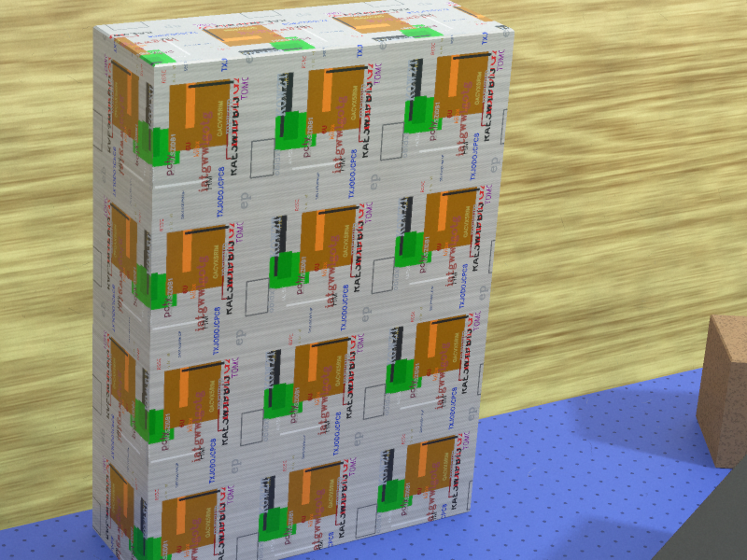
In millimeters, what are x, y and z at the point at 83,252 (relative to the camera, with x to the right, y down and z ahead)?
(-179, -17, 1135)

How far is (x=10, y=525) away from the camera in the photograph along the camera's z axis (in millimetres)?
1180

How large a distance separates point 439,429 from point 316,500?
65mm

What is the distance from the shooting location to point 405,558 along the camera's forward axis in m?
0.801

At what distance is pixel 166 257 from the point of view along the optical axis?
0.707 metres

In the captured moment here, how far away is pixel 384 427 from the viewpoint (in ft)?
2.609

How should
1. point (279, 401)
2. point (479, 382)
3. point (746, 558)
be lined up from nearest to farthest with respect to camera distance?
point (746, 558)
point (279, 401)
point (479, 382)

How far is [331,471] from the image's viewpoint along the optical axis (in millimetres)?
789

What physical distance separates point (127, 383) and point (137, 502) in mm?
51

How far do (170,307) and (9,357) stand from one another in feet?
1.459

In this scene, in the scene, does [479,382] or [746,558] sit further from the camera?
[479,382]

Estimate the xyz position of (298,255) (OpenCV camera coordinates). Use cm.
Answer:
(-3.0, -1.0, 73.8)

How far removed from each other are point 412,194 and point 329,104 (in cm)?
6.0

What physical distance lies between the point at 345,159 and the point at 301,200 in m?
0.025

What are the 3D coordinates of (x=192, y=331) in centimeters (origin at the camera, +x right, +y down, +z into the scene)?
(-7.2, 2.1, 72.6)

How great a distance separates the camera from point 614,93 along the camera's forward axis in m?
1.316

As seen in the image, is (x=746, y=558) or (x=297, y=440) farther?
(x=297, y=440)

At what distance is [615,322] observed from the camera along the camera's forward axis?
1.401 m

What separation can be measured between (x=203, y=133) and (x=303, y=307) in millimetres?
94

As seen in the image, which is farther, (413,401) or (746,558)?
(413,401)

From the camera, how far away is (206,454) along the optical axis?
75.1 cm

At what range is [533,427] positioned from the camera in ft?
3.032

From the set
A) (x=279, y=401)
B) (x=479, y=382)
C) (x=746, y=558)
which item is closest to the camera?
(x=746, y=558)
